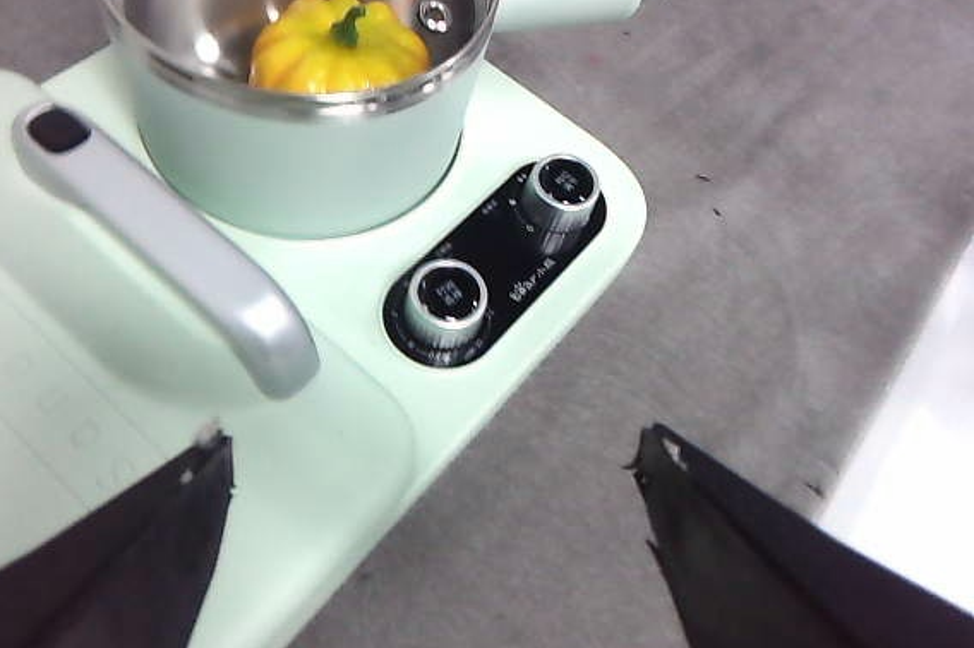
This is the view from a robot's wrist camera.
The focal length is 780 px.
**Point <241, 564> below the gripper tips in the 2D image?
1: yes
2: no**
1

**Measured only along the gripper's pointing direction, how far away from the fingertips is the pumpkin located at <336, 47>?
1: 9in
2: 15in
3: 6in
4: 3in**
1

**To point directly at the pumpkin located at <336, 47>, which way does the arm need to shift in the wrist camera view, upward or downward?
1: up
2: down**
1

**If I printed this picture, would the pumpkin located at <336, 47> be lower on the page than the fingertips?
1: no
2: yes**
1

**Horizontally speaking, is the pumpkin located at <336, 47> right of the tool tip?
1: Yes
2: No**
2

